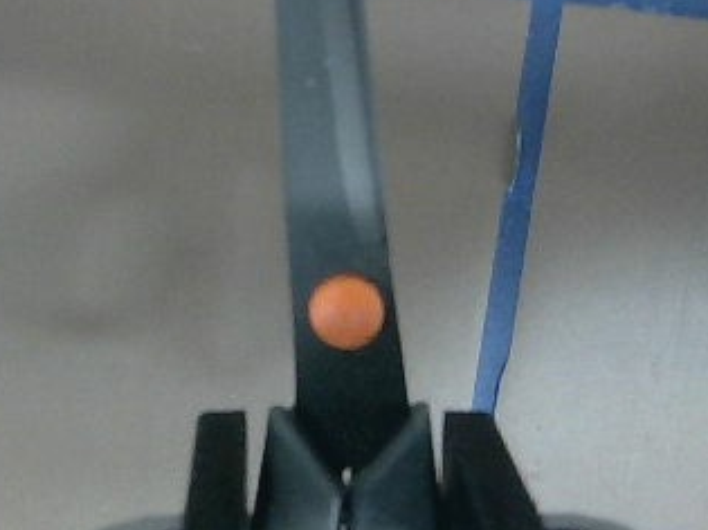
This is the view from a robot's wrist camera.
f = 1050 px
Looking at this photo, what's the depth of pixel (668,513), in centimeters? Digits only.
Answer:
36.8
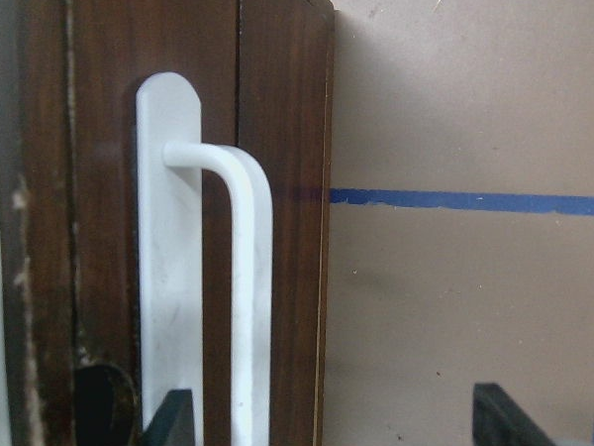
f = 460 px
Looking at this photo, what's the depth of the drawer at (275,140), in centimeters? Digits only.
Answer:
21.6
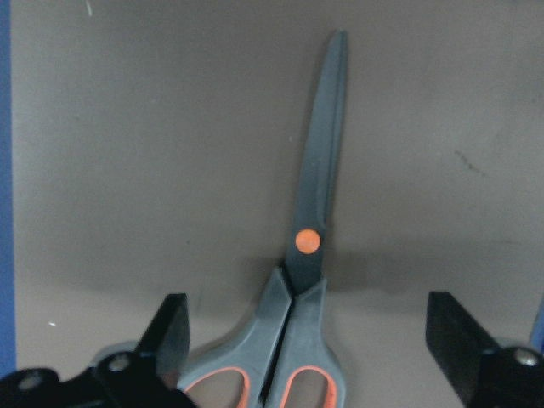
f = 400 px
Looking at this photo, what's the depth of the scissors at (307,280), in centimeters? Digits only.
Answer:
16.4
